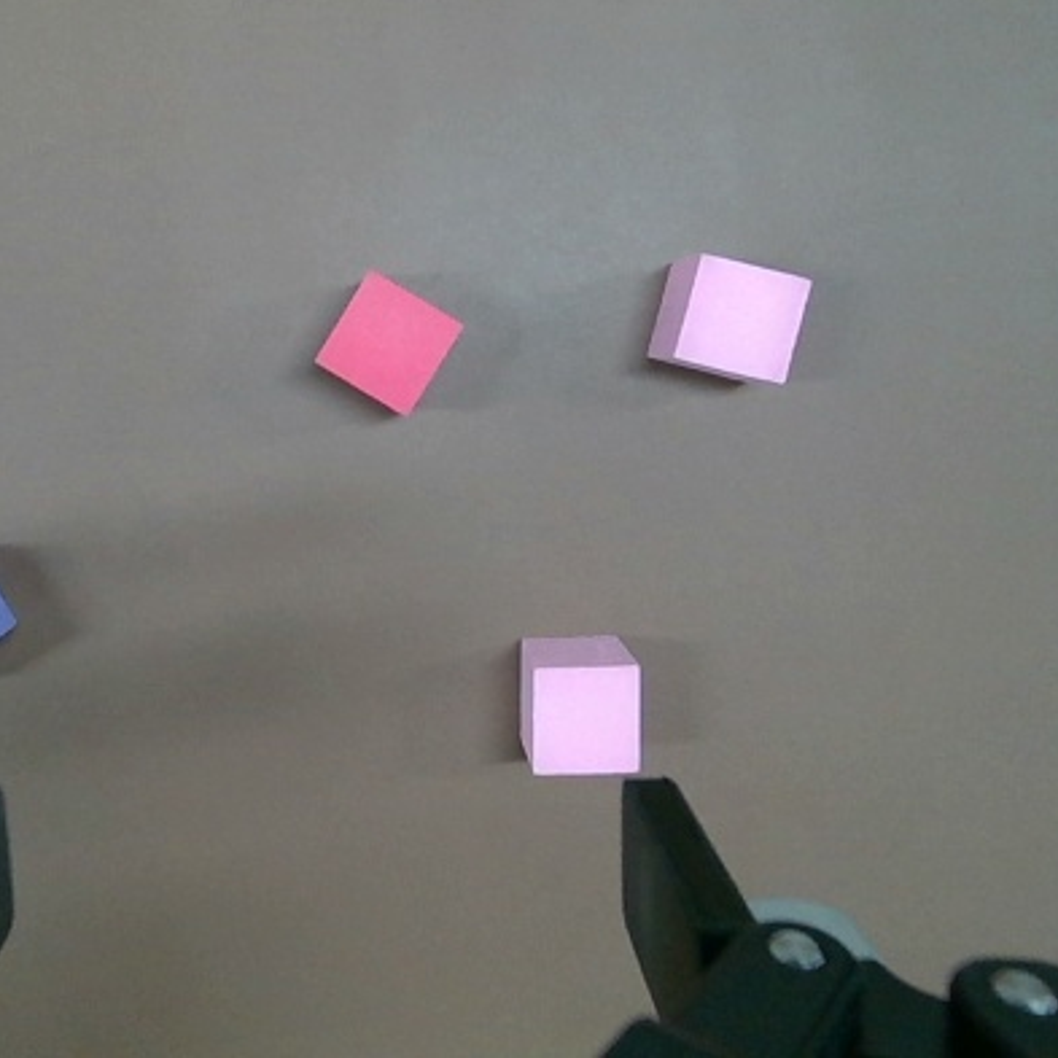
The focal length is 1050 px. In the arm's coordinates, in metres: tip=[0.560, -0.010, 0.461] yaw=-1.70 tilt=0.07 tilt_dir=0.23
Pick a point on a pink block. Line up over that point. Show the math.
Pink block: pixel (582, 706)
Going straight down, the gripper lands at: (384, 477)
Error right in the image ≈ 0.111 m
Error up in the image ≈ -0.126 m
Image right, in the arm's axes = (cos(yaw), sin(yaw)) = (cos(-1.70), sin(-1.70)) = (-0.129, -0.992)
Image up, in the arm's axes = (-sin(yaw), cos(yaw)) = (0.992, -0.129)
Move = error right * image right + error up * image up = 0.111 * (-0.129, -0.992) + (-0.126) * (0.992, -0.129) = (-0.139, -0.094) m
Goal = tip + move = (0.560, -0.010) + (-0.139, -0.094) = (0.421, -0.104) m
Length of the move = sqrt((-0.139)^2 + (-0.094)^2) = 0.168 m
Already lined up (within 0.02 m)? 0.168 >= 0.02, so no
